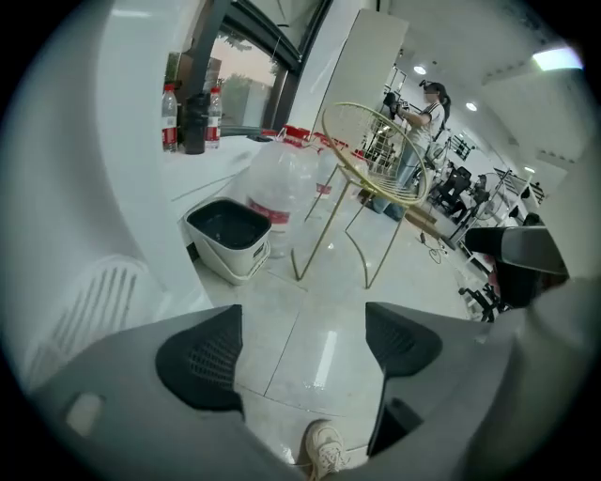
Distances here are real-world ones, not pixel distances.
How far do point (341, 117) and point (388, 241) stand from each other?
1.11m

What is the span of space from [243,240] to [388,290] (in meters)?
0.79

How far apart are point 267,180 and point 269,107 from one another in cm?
110.9

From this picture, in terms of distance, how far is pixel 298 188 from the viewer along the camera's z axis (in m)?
0.45

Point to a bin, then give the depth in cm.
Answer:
(231, 239), 45.7 cm

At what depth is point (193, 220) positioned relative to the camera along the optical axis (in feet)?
1.32

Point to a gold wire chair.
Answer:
[376, 169]

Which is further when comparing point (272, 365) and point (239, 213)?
point (239, 213)

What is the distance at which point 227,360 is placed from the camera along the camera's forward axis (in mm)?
58

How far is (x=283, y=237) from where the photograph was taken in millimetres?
588

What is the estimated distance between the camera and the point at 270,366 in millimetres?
341

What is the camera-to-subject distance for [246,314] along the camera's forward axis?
0.44 m

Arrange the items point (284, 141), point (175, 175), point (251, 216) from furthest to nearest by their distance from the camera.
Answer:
point (251, 216) → point (284, 141) → point (175, 175)

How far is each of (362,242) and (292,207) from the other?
2.286 feet

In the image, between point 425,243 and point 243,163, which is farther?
point 425,243

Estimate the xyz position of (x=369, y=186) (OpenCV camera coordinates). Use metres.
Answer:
(0.210, -0.158, 0.402)

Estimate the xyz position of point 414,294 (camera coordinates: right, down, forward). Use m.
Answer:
(0.728, 0.369, 0.737)

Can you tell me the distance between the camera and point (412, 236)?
1.43 metres

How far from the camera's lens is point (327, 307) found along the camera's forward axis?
1.797 feet
